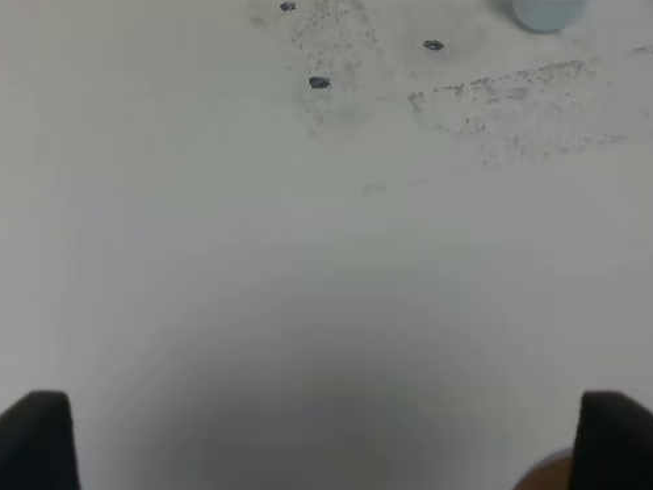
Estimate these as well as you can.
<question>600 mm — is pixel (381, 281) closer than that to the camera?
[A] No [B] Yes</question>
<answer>[B]</answer>
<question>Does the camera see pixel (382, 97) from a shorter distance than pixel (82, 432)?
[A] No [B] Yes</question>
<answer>[A]</answer>
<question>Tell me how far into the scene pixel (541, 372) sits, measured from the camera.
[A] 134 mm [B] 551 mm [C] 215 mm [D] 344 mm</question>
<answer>[D]</answer>
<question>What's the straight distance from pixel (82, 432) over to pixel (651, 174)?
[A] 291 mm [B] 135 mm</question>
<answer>[A]</answer>
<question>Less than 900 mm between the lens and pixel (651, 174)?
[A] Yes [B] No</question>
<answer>[A]</answer>
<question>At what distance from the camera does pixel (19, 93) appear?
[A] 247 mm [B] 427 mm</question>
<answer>[B]</answer>
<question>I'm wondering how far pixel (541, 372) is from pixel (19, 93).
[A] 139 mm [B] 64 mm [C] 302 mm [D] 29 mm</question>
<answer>[C]</answer>
